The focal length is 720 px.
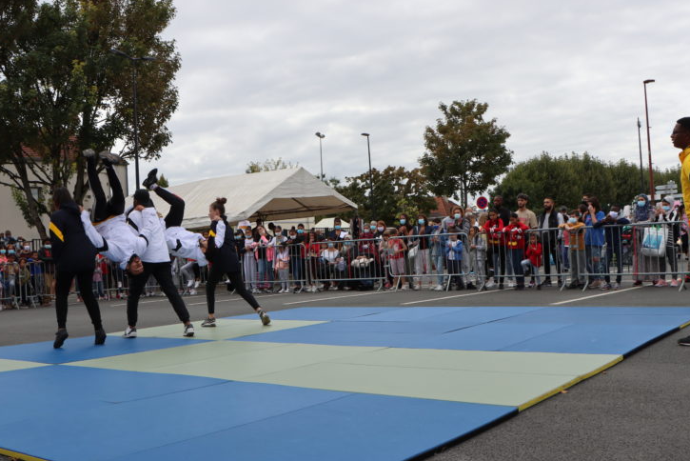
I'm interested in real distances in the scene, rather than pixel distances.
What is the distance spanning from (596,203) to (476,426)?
37.4 ft

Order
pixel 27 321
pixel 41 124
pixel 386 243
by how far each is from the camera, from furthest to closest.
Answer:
pixel 41 124
pixel 386 243
pixel 27 321

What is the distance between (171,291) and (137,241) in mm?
745

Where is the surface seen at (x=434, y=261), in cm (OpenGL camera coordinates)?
(201, -70, -1659)

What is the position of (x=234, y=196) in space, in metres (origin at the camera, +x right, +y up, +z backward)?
(-3.90, 1.19, -25.33)

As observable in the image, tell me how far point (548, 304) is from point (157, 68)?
21615 millimetres

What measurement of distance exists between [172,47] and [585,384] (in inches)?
1073

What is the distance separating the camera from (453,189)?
127ft

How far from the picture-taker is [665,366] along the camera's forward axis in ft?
19.2

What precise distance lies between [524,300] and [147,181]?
676cm

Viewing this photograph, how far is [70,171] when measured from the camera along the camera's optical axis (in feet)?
83.0

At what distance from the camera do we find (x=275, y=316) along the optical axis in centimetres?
1152

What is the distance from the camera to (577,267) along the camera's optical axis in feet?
48.0

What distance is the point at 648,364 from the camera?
5.97 m

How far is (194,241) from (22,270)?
1016 cm

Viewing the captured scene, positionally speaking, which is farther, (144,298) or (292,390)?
(144,298)

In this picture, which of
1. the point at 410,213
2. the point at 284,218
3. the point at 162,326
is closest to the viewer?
the point at 162,326

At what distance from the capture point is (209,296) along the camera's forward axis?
382 inches

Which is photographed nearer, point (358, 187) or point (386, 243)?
point (386, 243)

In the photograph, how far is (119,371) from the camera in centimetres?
638

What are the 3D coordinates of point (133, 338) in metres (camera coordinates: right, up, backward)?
(-2.71, -1.39, -9.13)

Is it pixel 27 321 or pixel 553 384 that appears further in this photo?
pixel 27 321

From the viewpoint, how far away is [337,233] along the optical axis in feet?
63.5
